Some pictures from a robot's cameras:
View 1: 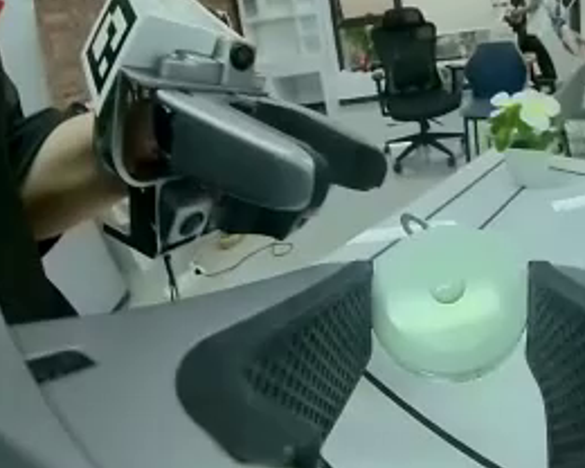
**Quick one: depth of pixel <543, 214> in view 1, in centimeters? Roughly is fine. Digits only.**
38

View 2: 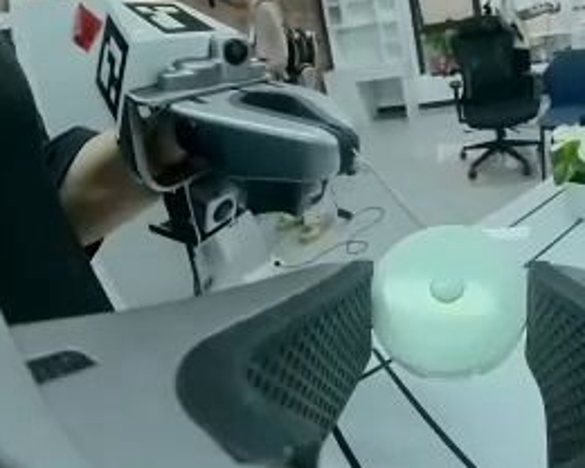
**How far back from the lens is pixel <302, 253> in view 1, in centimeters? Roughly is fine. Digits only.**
193

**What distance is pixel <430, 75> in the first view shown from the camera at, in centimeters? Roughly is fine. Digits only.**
219

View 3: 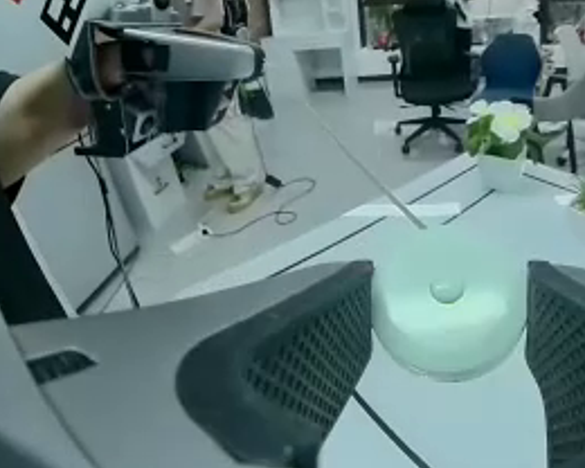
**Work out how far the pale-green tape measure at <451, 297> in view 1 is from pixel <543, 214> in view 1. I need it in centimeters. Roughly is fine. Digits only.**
38

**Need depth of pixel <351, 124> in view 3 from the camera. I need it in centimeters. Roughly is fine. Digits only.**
299

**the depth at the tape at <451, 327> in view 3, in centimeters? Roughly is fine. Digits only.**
11

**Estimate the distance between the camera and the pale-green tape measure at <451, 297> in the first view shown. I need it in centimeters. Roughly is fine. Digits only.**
11

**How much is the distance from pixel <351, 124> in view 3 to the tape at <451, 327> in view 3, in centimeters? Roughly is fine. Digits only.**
308

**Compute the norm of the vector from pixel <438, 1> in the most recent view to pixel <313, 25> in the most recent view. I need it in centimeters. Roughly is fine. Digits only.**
209

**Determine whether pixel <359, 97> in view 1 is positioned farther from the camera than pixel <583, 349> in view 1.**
Yes

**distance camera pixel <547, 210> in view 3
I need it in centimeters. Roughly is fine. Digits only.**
41

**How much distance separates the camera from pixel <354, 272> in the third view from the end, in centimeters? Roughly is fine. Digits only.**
12

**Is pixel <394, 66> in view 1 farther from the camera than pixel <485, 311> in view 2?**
Yes

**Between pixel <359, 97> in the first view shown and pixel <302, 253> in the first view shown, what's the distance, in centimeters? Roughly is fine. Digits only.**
285

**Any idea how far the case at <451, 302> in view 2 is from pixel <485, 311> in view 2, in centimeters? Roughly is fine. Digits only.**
1

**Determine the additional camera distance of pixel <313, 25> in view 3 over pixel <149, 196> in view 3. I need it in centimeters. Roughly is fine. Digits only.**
155

